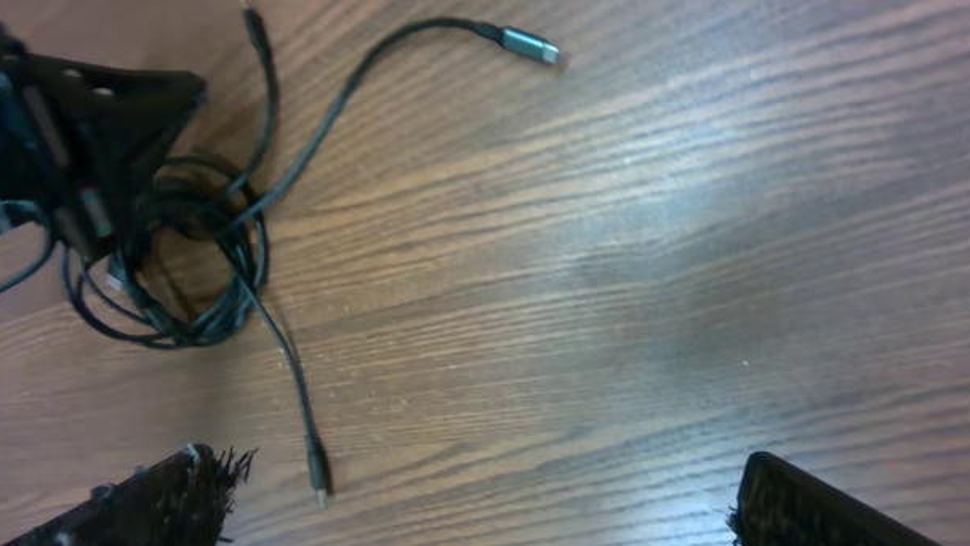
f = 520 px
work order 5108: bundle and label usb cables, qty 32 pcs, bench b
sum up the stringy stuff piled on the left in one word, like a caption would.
cables
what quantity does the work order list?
the work order lists 32 pcs.
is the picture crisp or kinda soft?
it's kinda soft and a bit blurry all over.
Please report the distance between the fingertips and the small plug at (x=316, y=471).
30.0 cm
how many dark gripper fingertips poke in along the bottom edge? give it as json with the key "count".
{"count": 2}
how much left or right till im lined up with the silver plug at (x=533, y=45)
2.0 cm right
